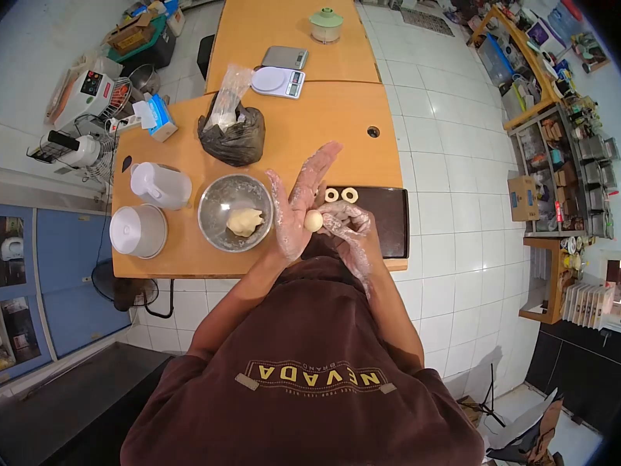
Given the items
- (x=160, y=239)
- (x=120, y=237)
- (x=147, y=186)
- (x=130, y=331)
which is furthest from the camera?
(x=130, y=331)

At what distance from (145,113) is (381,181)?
2.984 ft

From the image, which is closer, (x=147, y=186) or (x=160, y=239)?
(x=147, y=186)

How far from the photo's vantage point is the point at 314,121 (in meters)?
0.796

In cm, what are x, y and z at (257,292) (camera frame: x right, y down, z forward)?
(-7.7, 8.6, 33.7)

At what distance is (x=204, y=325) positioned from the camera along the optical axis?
35.1 centimetres

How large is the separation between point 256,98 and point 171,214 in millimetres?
537

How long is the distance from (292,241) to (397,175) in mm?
627

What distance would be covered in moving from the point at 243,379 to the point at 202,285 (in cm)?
151.0

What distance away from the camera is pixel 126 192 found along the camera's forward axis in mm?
768

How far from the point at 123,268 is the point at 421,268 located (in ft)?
5.547

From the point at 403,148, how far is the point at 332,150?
57.63 inches

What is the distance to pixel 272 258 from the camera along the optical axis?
320 mm

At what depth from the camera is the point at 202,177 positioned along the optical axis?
0.780 m

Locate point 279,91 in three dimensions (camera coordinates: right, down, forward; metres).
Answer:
(-0.104, -0.525, 0.772)

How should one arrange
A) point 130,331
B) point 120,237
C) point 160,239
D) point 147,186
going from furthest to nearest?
1. point 130,331
2. point 160,239
3. point 120,237
4. point 147,186

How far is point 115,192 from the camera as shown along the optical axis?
0.772 m

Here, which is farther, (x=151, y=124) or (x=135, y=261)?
(x=135, y=261)

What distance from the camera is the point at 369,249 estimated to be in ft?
1.127

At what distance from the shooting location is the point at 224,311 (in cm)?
33.9

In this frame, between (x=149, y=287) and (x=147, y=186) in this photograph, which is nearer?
(x=147, y=186)

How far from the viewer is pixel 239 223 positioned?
755mm

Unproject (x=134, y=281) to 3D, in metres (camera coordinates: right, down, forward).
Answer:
(-1.195, 0.324, 1.285)
